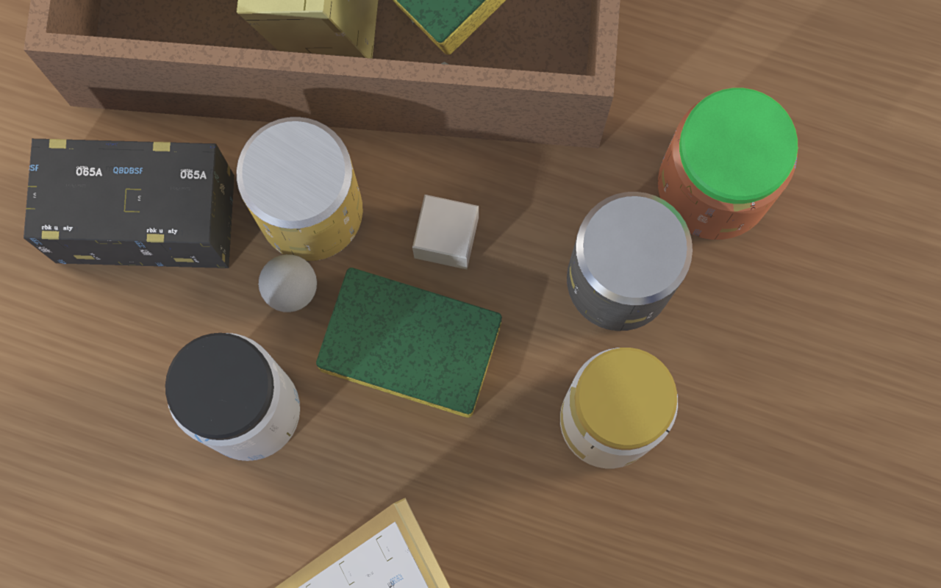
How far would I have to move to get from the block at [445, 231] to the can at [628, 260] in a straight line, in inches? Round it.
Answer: 6 in
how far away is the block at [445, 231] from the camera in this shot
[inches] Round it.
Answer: 42 in
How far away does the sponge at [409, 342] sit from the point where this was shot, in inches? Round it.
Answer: 42 in
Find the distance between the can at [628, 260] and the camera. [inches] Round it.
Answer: 39 in
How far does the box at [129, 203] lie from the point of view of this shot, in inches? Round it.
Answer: 40 in
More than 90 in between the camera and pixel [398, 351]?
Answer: No
